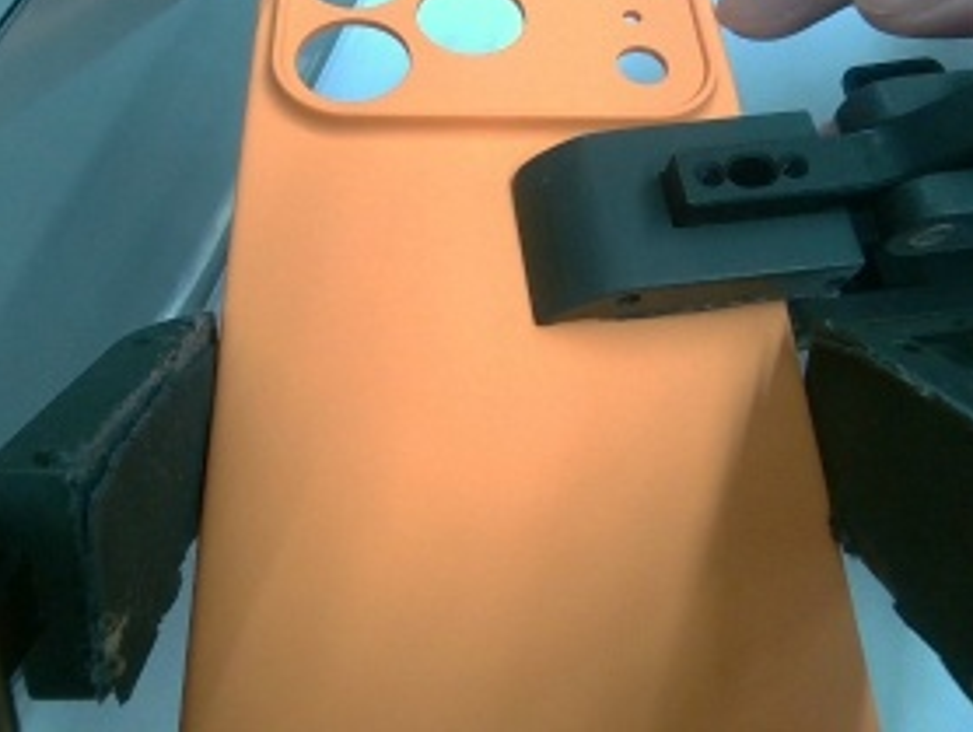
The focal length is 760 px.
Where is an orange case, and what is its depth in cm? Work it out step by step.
Pixel: (519, 548)
Opposite edges: (225, 327), (785, 327)
Size in the image = 785 - 225 = 560 px
True size: about 6.6 cm
Distance = focal length * true size / size in the image = 760 * 6.6 / 560 = 9.0 cm
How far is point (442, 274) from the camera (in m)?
0.091
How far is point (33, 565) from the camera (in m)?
0.062
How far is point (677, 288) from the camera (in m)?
0.083
